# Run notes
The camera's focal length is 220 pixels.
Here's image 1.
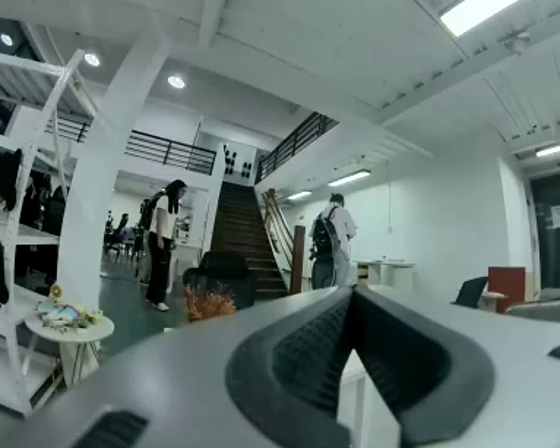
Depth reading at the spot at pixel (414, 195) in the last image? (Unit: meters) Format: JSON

{"value_m": 2.96}

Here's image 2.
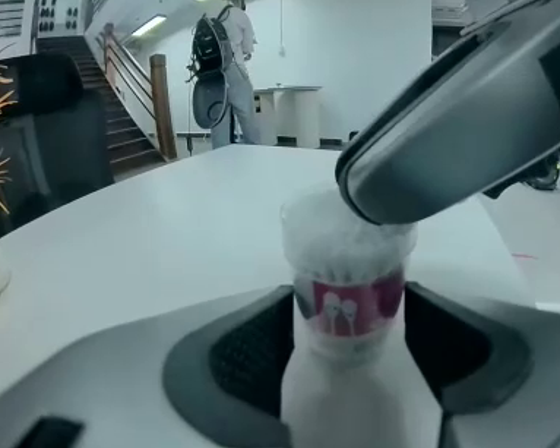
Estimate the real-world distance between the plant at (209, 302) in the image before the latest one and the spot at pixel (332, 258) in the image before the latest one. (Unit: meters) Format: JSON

{"value_m": 1.75}

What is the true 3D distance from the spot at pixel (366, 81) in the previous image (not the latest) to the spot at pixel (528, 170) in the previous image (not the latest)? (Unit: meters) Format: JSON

{"value_m": 3.96}

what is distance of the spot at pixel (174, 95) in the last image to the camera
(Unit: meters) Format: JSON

{"value_m": 3.95}

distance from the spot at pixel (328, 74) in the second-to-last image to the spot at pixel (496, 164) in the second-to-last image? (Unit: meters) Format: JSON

{"value_m": 2.31}

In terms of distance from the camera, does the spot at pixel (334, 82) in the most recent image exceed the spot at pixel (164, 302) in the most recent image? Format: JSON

{"value": true}

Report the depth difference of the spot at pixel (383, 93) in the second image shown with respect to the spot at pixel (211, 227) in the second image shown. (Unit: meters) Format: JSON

{"value_m": 1.74}

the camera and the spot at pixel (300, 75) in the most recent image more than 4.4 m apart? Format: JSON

{"value": false}

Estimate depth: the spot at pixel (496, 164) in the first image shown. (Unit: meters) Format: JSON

{"value_m": 1.75}

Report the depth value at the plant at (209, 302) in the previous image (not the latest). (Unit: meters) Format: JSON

{"value_m": 0.94}

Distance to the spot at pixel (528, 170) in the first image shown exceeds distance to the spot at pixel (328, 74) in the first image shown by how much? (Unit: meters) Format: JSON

{"value_m": 0.62}

